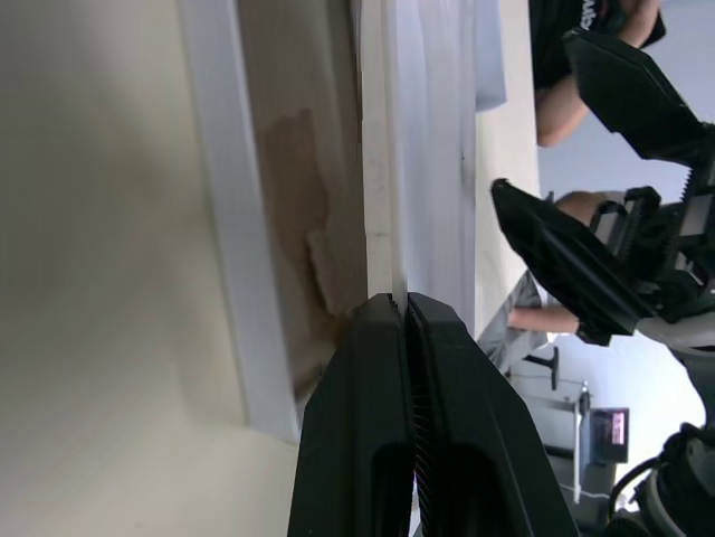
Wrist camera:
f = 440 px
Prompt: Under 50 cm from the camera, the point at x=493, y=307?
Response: yes

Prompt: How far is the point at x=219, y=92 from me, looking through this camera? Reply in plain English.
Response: Roughly 12.5 cm from the viewpoint.

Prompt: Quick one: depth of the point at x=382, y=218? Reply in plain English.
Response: Somewhere near 10.0 cm.

